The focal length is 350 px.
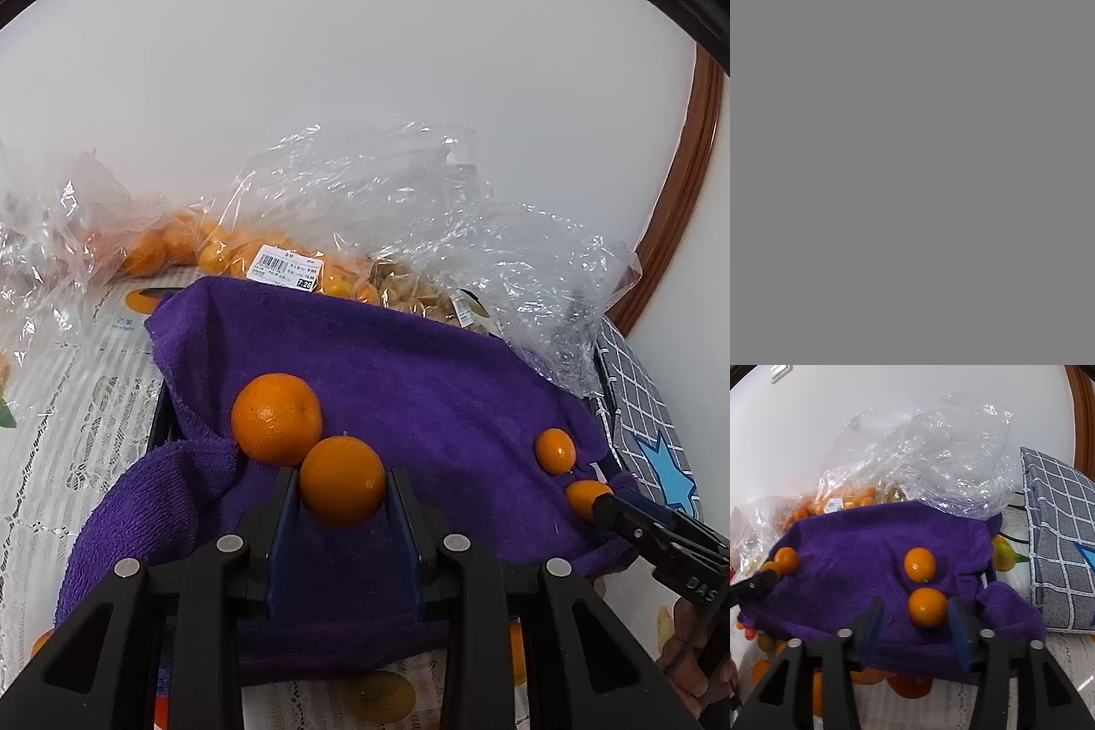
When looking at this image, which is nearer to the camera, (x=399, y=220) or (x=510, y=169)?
(x=399, y=220)

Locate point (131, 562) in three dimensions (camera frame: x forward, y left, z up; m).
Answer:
(0.058, 0.055, -0.046)

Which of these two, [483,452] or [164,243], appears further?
[164,243]

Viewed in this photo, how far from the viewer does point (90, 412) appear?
0.14 m

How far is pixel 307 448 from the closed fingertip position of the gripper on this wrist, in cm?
2.7

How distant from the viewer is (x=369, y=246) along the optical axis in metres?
0.33

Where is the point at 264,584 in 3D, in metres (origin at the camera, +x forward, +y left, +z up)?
(0.064, 0.022, -0.049)

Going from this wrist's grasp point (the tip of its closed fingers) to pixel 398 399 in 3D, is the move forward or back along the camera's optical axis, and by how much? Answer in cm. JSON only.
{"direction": "forward", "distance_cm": 10.7}

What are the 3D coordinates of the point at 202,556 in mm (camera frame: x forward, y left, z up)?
(65, 37, -44)

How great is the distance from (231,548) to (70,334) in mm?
200

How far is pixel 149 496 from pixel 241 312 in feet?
0.47

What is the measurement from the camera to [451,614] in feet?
0.20

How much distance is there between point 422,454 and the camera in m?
0.20

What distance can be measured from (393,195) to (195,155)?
0.22 m

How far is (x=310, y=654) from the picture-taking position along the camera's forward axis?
76 mm

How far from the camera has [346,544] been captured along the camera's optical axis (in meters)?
0.14

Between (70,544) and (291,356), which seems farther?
(291,356)

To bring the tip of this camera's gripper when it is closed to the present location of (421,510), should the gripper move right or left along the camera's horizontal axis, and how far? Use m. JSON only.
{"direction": "right", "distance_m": 0.025}

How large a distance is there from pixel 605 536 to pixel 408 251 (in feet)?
1.02

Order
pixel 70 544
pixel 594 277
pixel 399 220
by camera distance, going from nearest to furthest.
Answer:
pixel 70 544, pixel 594 277, pixel 399 220

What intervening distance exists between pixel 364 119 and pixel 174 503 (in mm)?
386

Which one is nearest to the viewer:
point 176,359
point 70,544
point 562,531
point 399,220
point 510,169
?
point 70,544

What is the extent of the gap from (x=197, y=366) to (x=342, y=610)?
0.13 metres

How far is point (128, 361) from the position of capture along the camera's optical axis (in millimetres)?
173

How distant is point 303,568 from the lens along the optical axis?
0.12 meters

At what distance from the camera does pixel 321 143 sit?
0.893ft

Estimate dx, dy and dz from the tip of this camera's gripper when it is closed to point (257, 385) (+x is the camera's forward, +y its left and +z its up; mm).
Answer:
(17, 38, 35)
